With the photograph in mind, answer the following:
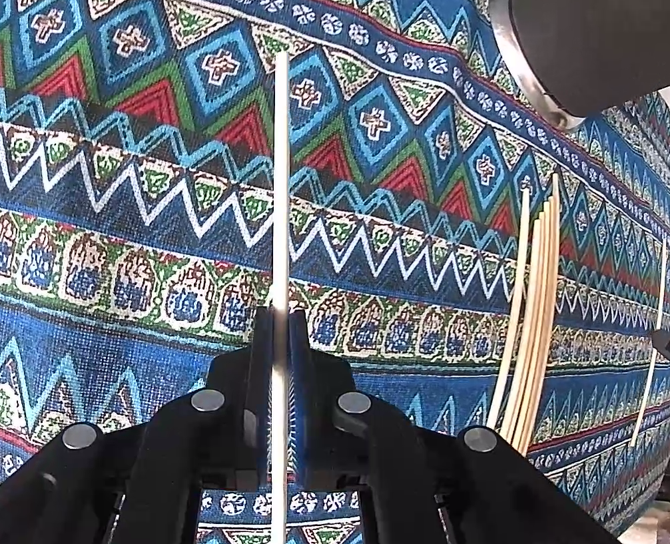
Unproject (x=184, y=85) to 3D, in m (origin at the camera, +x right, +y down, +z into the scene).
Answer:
(-0.059, -0.074, 0.144)

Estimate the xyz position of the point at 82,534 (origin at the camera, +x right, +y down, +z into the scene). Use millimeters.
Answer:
(-35, 41, 44)

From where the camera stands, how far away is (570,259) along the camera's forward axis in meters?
0.260

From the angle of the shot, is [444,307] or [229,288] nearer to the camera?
[229,288]

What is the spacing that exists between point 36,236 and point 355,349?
0.453 ft

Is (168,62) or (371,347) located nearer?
(168,62)

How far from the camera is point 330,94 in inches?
6.86

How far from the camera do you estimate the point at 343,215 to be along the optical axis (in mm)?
177

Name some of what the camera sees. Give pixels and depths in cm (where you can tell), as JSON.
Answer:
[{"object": "white chopstick", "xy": [279, 185]}, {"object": "single thin stick", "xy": [660, 291]}, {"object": "patterned cloth", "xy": [10, 185], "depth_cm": 11.4}]

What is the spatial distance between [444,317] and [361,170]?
84 mm

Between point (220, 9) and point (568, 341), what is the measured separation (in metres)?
0.296

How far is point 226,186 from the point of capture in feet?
0.502

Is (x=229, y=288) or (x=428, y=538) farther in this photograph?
(x=229, y=288)

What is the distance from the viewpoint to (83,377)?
0.419ft

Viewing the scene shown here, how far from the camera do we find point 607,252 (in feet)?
0.957

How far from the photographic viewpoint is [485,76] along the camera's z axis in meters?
0.226

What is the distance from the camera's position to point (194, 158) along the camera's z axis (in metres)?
0.147

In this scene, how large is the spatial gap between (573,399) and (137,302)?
0.986ft
